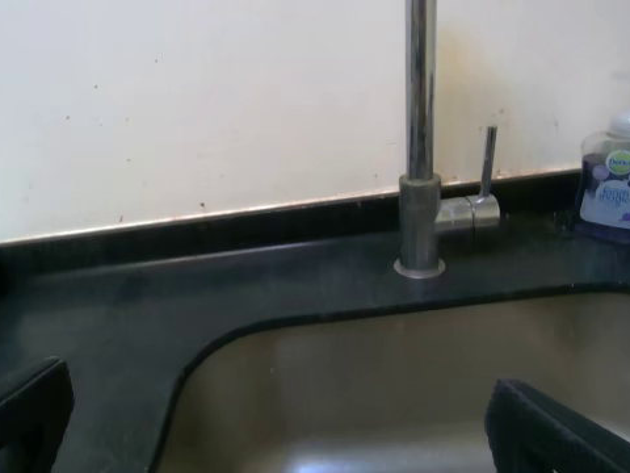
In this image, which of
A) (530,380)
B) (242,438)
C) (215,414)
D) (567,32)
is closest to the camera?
(215,414)

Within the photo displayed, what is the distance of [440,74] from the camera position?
467 millimetres

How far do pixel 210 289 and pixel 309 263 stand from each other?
11.2 cm

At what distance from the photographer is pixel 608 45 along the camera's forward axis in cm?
46.9

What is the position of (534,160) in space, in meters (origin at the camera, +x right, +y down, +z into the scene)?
(0.250, -0.086, 0.514)

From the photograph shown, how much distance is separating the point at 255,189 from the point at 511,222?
299mm

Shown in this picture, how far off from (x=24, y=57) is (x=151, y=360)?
34.6cm

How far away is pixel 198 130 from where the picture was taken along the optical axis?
18.61 inches

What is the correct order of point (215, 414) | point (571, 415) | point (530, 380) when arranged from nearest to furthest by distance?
point (571, 415)
point (215, 414)
point (530, 380)

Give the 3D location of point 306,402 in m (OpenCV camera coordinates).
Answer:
(-0.009, 0.165, 0.425)

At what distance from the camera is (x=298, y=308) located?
407mm

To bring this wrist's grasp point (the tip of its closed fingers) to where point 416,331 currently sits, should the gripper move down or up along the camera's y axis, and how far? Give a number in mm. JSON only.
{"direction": "down", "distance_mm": 53}

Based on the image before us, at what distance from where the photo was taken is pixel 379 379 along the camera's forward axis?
0.423 meters

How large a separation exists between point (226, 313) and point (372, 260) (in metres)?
0.165

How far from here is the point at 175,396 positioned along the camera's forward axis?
1.050ft

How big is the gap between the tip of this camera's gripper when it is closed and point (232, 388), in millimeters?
313

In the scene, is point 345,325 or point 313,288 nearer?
point 345,325

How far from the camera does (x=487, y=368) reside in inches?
16.72

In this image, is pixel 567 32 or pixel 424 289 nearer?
pixel 424 289

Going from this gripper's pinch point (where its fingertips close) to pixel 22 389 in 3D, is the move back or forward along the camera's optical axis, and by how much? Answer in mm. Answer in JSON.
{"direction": "back", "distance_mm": 20}

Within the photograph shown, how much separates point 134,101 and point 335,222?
0.262 meters

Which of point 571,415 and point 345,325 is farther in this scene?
point 345,325

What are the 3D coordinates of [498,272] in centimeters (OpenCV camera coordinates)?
(17.4, 3.5, 42.7)

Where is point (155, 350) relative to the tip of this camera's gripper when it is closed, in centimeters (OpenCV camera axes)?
(-13.6, 6.7, 27.7)

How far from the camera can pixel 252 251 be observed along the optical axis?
0.517 meters

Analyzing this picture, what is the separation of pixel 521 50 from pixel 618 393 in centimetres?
34.5

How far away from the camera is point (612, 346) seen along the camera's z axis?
40.7 cm
